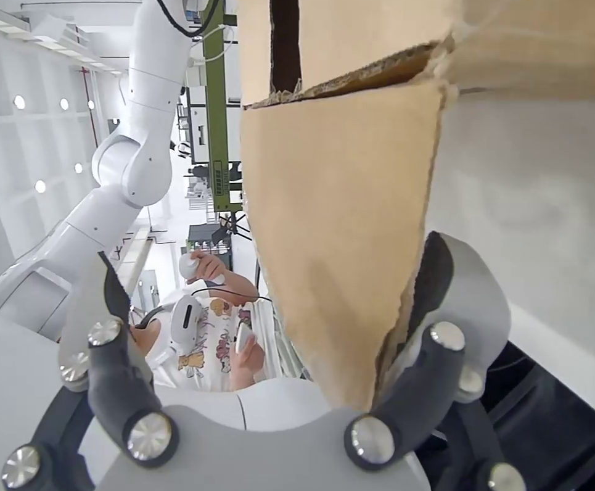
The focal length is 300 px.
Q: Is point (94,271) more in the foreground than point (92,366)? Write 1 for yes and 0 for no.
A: 0
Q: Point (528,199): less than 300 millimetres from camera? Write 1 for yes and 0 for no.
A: 1
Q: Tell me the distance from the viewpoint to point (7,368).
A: Approximately 240 millimetres.
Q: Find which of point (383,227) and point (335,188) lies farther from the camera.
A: That would be point (335,188).
